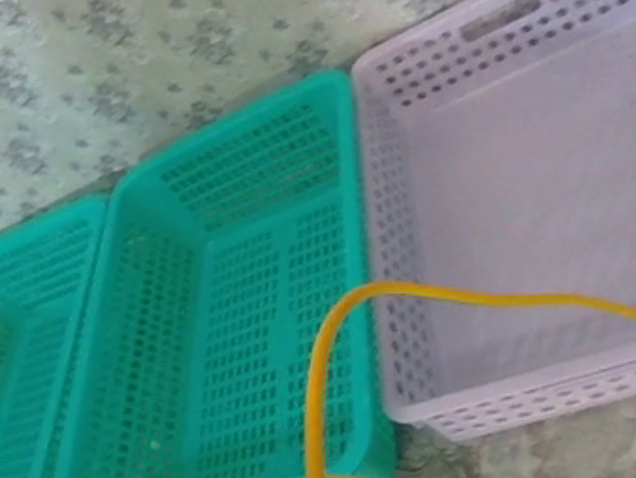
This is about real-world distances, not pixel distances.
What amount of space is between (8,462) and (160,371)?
23.4 centimetres

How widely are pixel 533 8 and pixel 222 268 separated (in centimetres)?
36.2

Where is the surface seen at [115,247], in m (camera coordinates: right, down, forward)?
(-0.182, 0.008, 0.659)

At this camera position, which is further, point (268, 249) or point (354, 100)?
point (268, 249)

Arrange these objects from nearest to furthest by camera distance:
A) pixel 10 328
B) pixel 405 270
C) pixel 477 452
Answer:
pixel 477 452, pixel 405 270, pixel 10 328

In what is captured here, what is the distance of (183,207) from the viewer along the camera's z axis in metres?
0.719

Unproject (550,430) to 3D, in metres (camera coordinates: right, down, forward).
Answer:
(0.146, 0.120, 0.462)

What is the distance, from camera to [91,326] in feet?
1.985

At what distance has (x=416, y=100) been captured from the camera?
2.165 feet

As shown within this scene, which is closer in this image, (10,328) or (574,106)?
(574,106)

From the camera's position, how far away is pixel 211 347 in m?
0.662

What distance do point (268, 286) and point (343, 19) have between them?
24.1 centimetres

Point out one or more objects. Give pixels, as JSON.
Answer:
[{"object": "yellow wire", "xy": [493, 296]}]

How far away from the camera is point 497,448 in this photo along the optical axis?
474 millimetres

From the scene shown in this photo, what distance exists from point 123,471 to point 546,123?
16.88 inches

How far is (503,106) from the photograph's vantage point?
0.621m

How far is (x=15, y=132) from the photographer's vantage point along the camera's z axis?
27.14 inches

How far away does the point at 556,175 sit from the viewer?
0.555m
